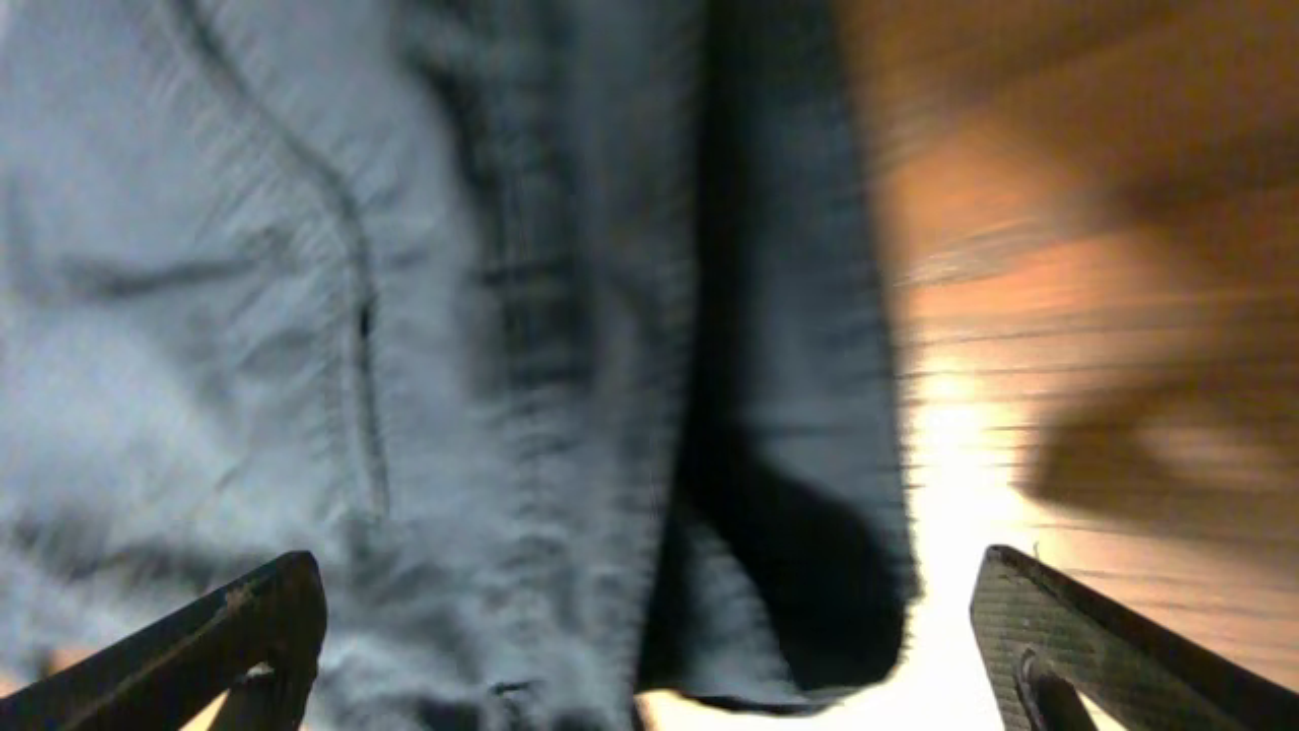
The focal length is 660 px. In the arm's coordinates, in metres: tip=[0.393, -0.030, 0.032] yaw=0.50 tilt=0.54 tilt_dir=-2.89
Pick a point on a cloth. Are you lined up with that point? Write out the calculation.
Cloth: pixel (443, 327)
Going straight down, the gripper lands at: (753, 485)
Error right in the picture ≈ -0.073 m
Error up in the picture ≈ 0.024 m
Picture right, in the arm's axes = (cos(yaw), sin(yaw)) = (cos(0.50), sin(0.50)) = (0.878, 0.479)
Picture up, in the arm's axes = (-sin(yaw), cos(yaw)) = (-0.479, 0.878)
Move = error right * picture right + error up * picture up = -0.073 * (0.878, 0.479) + 0.024 * (-0.479, 0.878) = (-0.076, -0.014) m
Goal = tip + move = (0.393, -0.030) + (-0.076, -0.014) = (0.317, -0.044) m
Distance to move = sqrt((-0.076)^2 + (-0.014)^2) = 0.077 m
Lined up (within 0.02 m)? 0.077 >= 0.02, so no
